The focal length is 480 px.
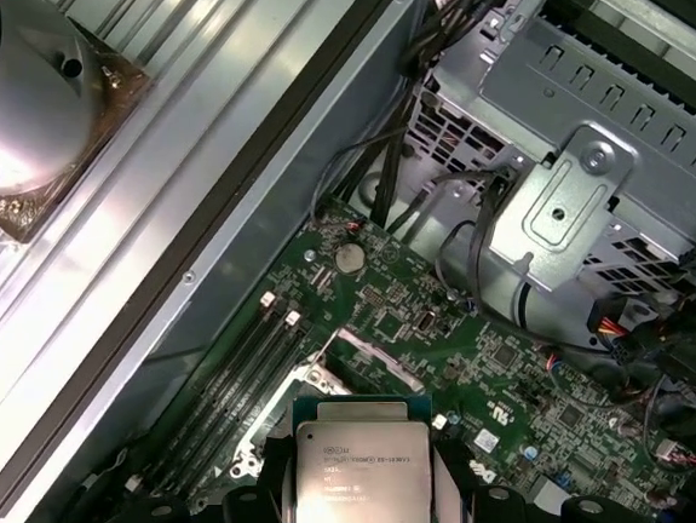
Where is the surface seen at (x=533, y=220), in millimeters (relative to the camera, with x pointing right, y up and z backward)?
(95, 21, -249)

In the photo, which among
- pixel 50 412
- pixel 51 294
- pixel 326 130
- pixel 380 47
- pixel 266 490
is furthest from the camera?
pixel 51 294

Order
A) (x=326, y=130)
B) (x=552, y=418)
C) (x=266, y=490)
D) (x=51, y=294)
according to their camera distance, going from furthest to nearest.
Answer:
(x=51, y=294)
(x=552, y=418)
(x=326, y=130)
(x=266, y=490)

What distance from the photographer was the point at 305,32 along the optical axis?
0.366m

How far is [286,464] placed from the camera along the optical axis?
0.426ft

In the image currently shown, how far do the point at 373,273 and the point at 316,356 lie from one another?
6.8 cm

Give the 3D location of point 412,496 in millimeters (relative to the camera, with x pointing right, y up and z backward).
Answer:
(20, -72, -146)

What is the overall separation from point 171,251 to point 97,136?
0.230 m

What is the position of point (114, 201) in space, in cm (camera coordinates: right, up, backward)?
(-17.7, 4.5, -35.7)

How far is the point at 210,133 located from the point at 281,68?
7.3 centimetres

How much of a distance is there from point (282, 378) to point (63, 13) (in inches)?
13.05

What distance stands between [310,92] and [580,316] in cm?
25.7

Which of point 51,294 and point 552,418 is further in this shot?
point 51,294

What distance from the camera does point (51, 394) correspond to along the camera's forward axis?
1.120 ft

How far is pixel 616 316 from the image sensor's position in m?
0.290

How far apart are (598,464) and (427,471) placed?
0.758ft

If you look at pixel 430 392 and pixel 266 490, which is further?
pixel 430 392

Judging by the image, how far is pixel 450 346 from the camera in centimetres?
32.4

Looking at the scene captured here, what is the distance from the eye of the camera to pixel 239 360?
1.056 ft

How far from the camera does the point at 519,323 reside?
0.336 metres

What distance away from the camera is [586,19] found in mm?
260

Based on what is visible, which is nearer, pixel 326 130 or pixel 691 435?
pixel 326 130

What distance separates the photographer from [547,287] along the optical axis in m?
0.246
